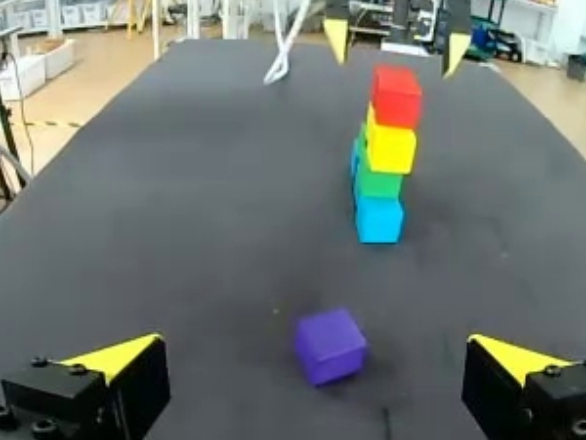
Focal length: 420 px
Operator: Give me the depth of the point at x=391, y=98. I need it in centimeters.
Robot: approx. 28.0 centimeters
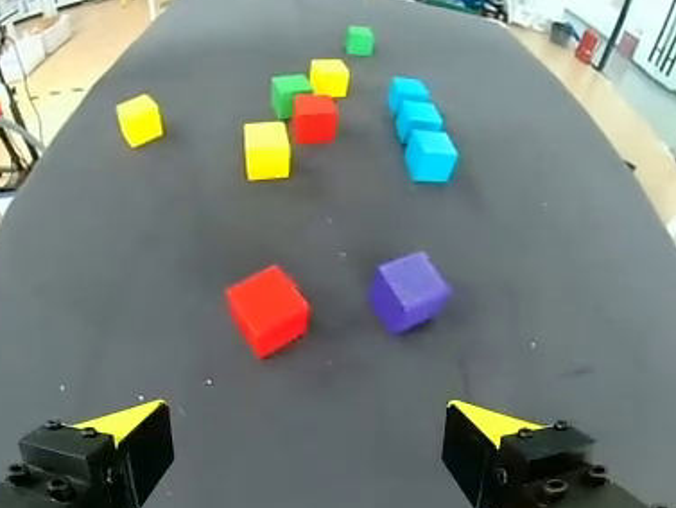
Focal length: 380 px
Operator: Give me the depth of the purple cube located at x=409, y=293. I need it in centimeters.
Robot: approx. 18.7 centimeters
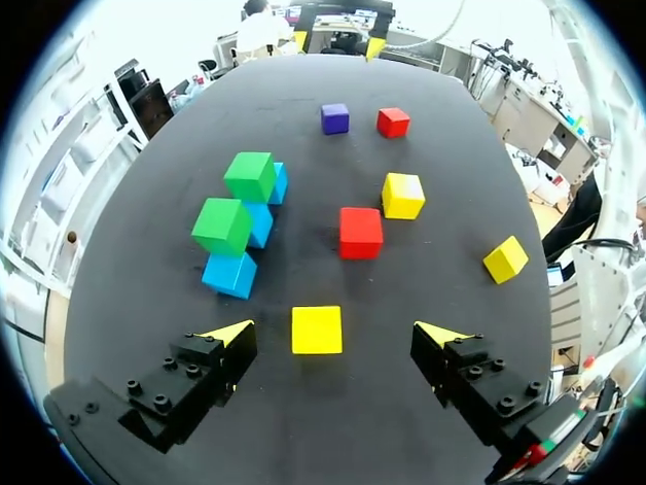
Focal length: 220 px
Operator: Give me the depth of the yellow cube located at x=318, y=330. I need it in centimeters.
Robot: approx. 13.0 centimeters
